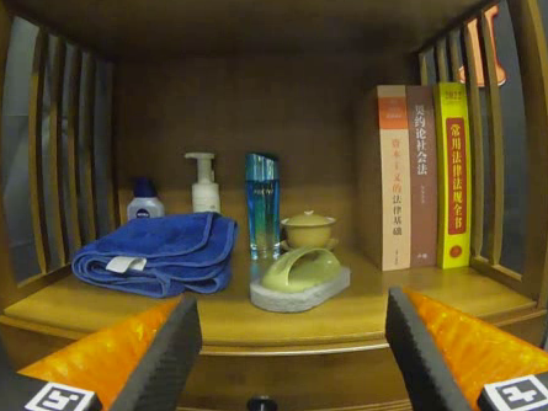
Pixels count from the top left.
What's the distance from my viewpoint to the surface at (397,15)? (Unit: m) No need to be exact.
Maybe 0.46 metres.

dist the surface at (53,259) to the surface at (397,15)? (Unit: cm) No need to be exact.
My estimate is 60 centimetres.

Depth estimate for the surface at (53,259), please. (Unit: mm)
The depth is 498 millimetres.

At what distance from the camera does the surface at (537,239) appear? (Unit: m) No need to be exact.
0.35 metres or so.

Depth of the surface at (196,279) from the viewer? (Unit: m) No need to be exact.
Estimated at 0.45 metres.

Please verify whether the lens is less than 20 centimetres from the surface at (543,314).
no

